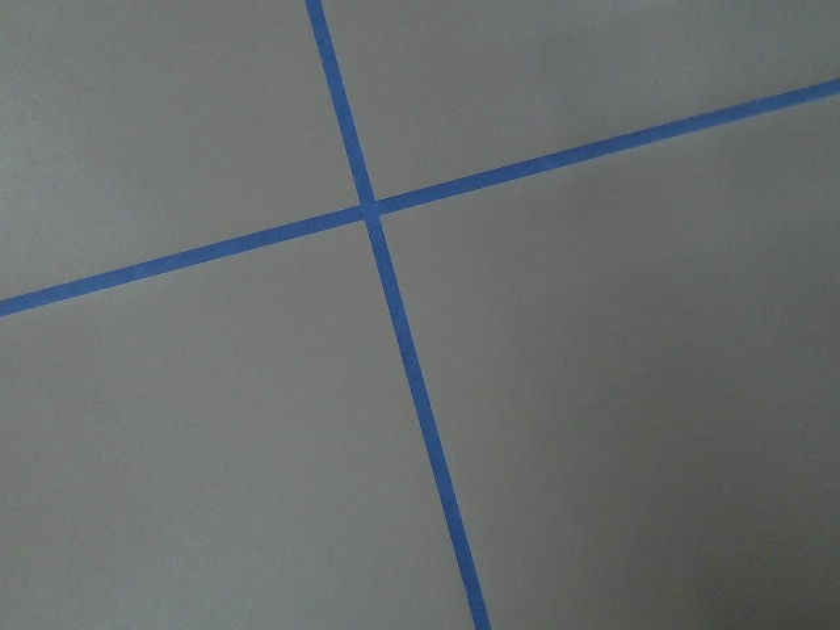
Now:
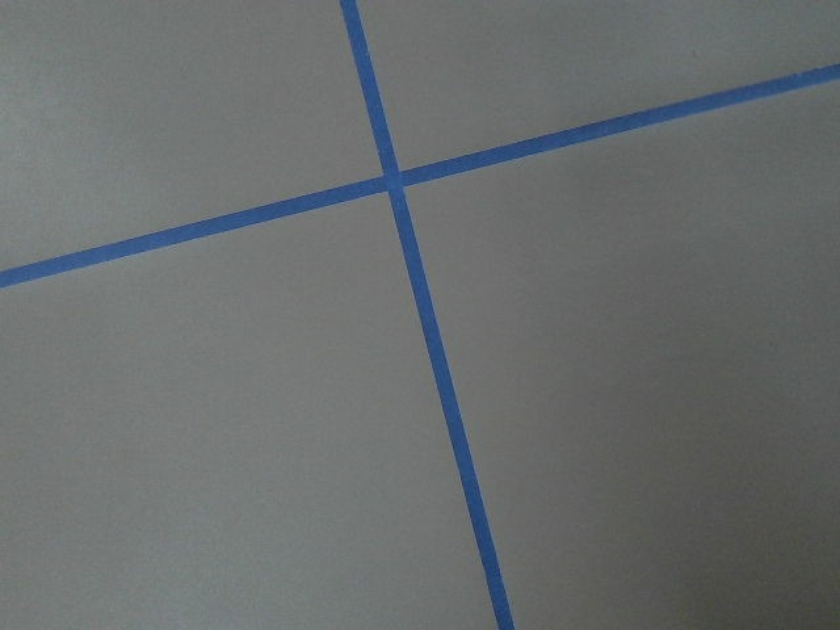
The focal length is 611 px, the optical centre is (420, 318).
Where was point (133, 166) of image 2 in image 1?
[116, 199]
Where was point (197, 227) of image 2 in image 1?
[179, 258]
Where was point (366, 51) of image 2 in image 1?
[341, 86]
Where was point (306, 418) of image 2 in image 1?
[287, 442]
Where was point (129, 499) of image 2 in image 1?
[114, 525]
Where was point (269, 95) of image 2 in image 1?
[248, 129]
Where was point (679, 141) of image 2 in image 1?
[645, 166]
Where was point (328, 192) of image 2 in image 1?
[306, 221]
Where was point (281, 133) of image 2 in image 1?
[260, 165]
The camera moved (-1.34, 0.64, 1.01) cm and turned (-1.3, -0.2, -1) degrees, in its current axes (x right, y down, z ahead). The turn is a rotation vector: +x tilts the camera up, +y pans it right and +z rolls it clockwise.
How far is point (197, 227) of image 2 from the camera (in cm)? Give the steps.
Match in image 1: (179, 258)
Lens distortion: small
Corrected for the turn = (179, 258) rotated by (1.3, 0.2, 1) degrees = (182, 240)
Parallax in x = 182 - 197 = -15 px
Pixels from centre = 182 - 420 = -238 px
Depth = (focal length * move right - pixels from centre * move ahead) / parallax = (611 * (-1.34) - (-238) * 1.01) / (-15) = (-818.74 - (-240.38)) / (-15) = -578.36 / (-15) = 38.6 cm
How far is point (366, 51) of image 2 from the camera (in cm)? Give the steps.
Match in image 1: (341, 86)
Lens distortion: small
Corrected for the turn = (341, 86) rotated by (1.3, 0.2, 1) degrees = (347, 69)
Parallax in x = 347 - 366 = -19 px
Pixels from centre = 347 - 420 = -73 px
Depth = (focal length * move right - pixels from centre * move ahead) / parallax = (611 * (-1.34) - (-73) * 1.01) / (-19) = (-818.74 - (-73.73)) / (-19) = -745.01 / (-19) = 39.2 cm
